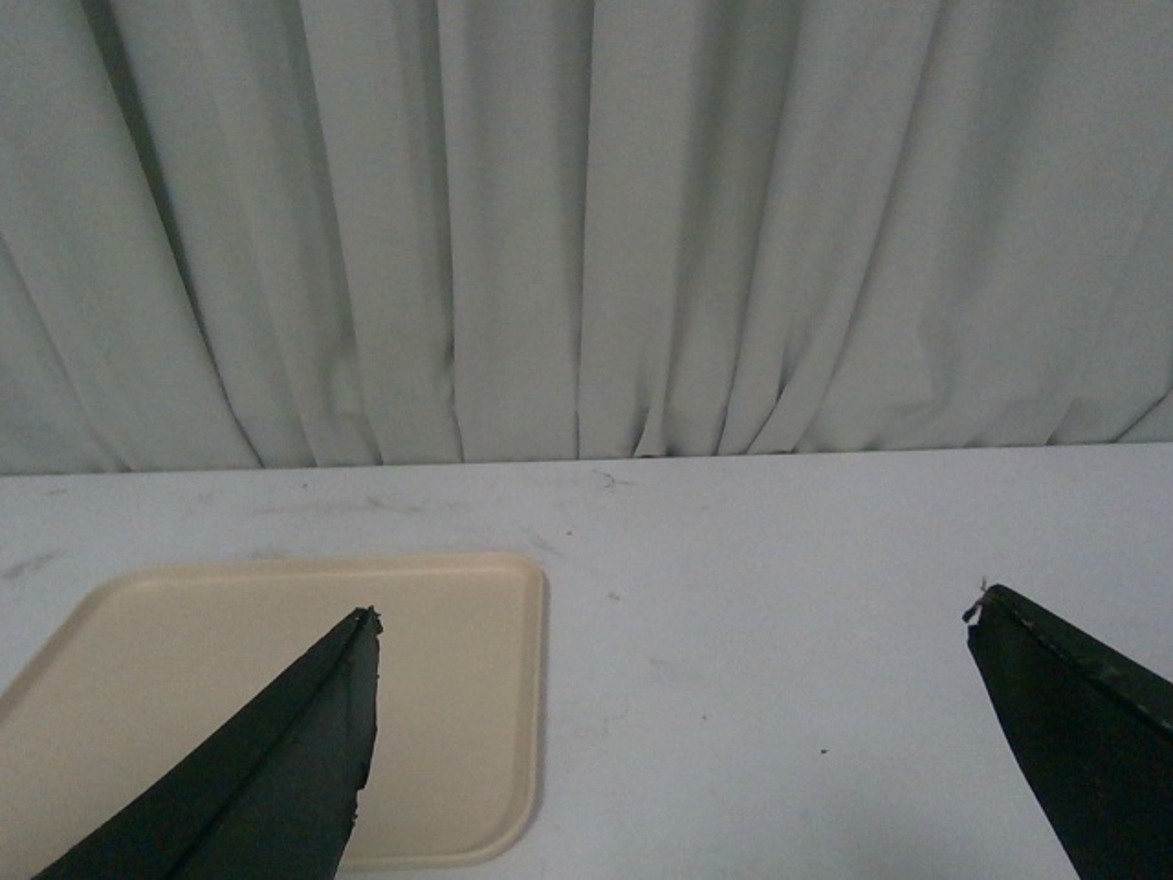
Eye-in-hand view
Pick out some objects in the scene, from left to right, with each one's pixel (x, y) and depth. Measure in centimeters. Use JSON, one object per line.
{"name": "beige plastic tray", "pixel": [153, 662], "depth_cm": 44.3}
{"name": "gray curtain", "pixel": [241, 233], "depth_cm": 50.7}

